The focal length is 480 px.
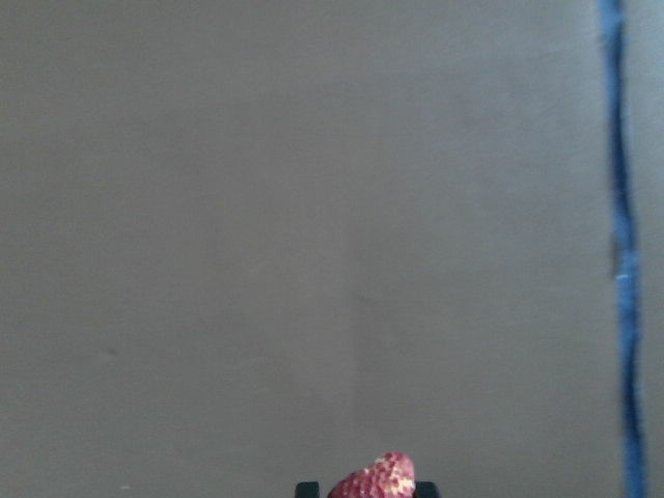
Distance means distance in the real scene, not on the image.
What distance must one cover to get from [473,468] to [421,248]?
88 millimetres

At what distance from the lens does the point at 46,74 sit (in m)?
0.17

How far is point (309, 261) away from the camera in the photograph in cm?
17.9

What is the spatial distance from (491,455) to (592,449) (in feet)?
0.14

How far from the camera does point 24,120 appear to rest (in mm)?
169

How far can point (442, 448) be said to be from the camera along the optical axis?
0.606 feet

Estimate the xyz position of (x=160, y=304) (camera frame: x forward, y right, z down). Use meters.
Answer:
(0.178, -0.063, 0.019)

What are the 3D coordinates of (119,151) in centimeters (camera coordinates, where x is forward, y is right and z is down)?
(17.4, -7.6, -3.6)

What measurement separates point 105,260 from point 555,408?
0.18 m

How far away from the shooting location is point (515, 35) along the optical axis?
0.18 metres

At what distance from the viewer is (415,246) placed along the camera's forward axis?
0.18 meters

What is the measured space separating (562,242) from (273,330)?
4.53 inches

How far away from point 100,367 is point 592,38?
0.724 feet

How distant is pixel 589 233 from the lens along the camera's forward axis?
0.18 m

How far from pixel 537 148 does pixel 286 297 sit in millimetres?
110

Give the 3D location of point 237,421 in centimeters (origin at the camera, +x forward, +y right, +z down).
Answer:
(18.1, -3.6, 6.4)

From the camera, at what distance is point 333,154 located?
178 mm

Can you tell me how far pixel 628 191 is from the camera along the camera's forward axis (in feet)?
0.61
